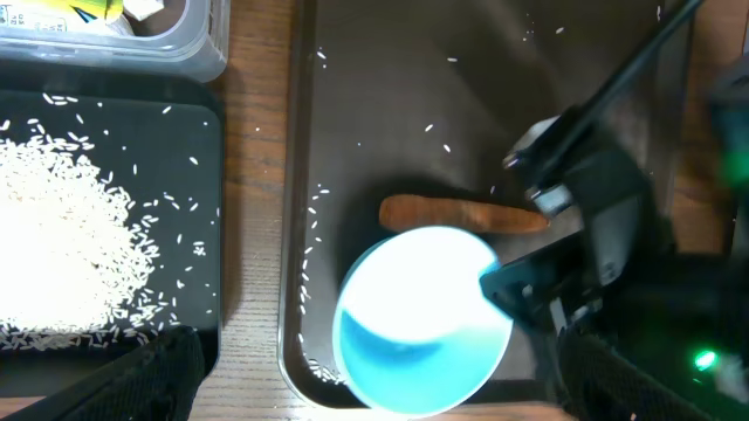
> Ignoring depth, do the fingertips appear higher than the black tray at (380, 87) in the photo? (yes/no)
no
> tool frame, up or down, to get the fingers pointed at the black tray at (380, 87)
up
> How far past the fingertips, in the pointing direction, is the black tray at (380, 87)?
about 8.2 in
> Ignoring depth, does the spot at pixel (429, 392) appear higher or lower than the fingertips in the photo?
lower
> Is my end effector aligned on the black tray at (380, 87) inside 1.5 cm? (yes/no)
no
